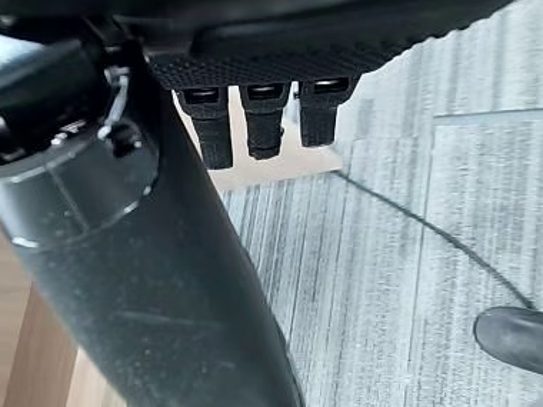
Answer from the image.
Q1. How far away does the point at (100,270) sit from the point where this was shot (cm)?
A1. 6.1 cm

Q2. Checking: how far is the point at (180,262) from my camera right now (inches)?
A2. 2.6 in

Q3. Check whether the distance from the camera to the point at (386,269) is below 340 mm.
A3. no

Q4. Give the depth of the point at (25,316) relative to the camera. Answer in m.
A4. 0.922 m

